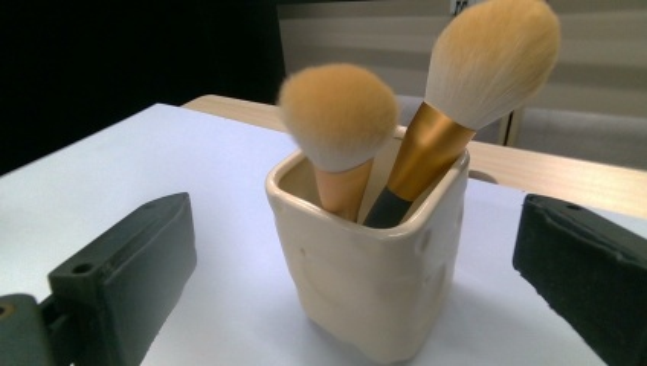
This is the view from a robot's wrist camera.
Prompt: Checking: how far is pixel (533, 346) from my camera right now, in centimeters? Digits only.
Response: 18.4

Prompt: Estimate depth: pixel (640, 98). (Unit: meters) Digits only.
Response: 1.051

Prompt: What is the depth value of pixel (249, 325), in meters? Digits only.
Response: 0.219

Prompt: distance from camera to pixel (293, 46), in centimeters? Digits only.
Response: 163.2

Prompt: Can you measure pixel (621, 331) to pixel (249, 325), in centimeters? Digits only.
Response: 20.0

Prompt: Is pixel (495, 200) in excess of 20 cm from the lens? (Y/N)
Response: Y

